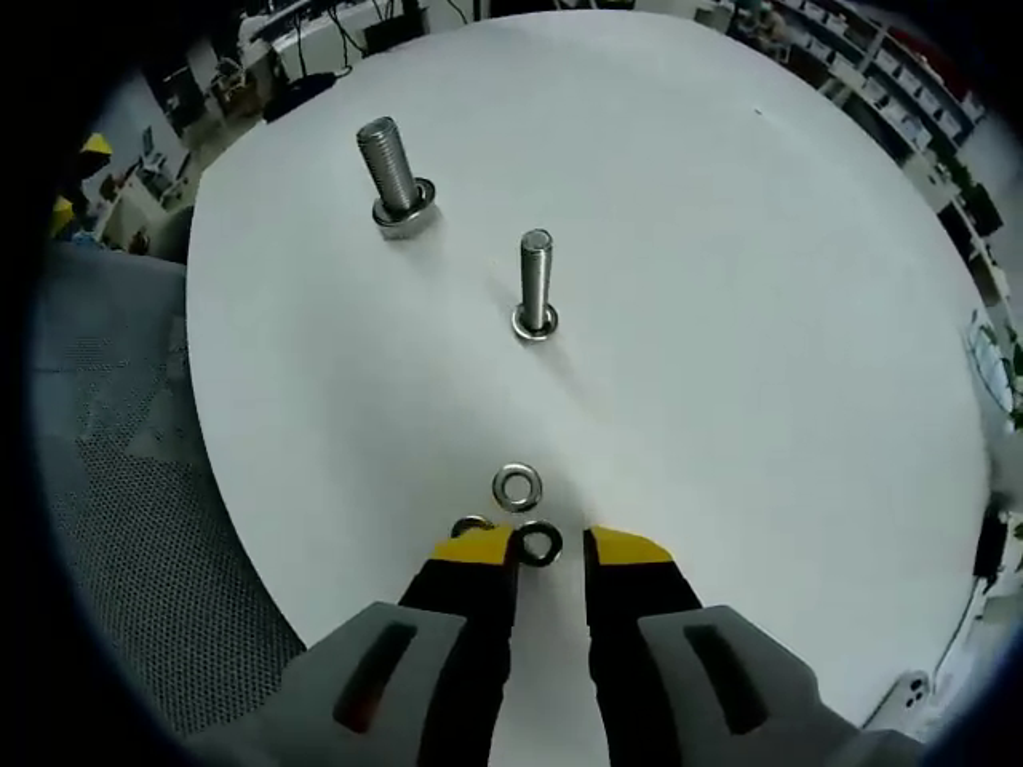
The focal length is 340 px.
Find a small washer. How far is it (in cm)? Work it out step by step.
Position in the image: (517, 470)
Edges: (493, 488), (541, 488)
Size in the image = 541 − 493 = 48 px
True size ≈ 1.9 cm
Depth = focal length × true size ÷ size in the image = 340 × 1.9 ÷ 48 = 13.5 cm
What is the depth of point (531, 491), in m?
0.13
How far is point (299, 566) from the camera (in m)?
0.11
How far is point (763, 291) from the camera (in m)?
0.16
